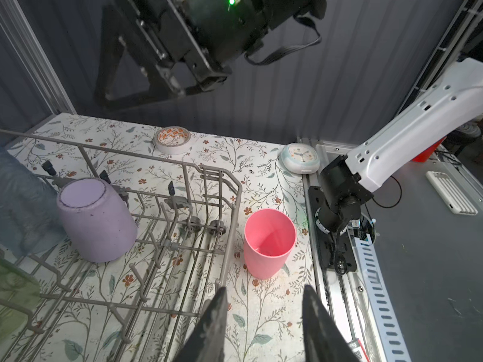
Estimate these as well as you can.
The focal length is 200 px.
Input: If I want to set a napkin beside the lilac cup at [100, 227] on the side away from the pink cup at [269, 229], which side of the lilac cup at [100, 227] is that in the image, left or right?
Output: Left
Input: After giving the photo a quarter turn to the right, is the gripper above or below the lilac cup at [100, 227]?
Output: Below
